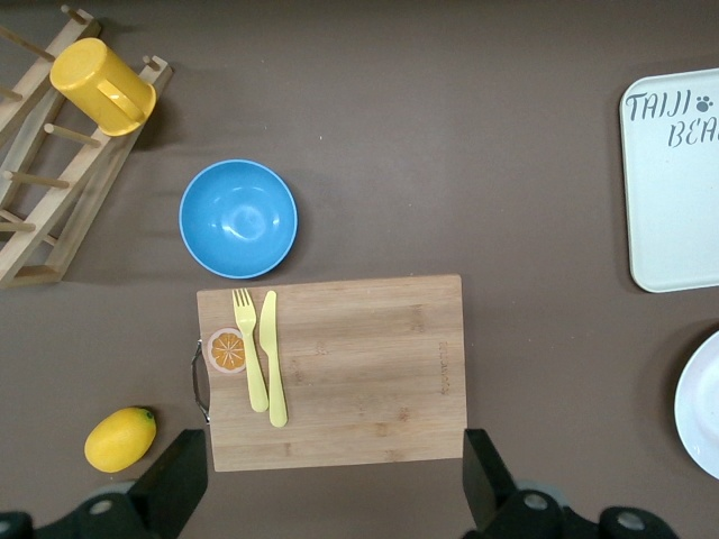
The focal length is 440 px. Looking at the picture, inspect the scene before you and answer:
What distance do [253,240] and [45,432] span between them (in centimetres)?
38.0

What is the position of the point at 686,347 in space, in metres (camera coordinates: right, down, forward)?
(0.420, 0.095, 0.559)

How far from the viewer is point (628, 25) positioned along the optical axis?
52.6 cm

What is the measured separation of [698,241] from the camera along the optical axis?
0.55 m

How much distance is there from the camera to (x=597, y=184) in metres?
0.54

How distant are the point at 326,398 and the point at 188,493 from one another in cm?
42.5

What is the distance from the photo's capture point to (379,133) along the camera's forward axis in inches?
21.14

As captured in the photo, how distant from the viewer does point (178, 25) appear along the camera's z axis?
1.726ft

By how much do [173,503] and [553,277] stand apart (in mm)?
523

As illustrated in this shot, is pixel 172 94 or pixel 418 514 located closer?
pixel 172 94

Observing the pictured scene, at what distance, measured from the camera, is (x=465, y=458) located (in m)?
0.15

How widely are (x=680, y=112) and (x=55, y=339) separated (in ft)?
2.76

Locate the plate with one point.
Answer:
[703, 416]

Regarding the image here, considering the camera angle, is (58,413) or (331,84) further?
(58,413)

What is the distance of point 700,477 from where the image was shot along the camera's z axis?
57.3 centimetres

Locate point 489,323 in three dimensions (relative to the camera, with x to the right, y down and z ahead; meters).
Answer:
(0.161, 0.063, 0.556)

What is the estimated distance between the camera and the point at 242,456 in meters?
0.56

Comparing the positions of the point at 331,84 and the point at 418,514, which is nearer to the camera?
the point at 331,84
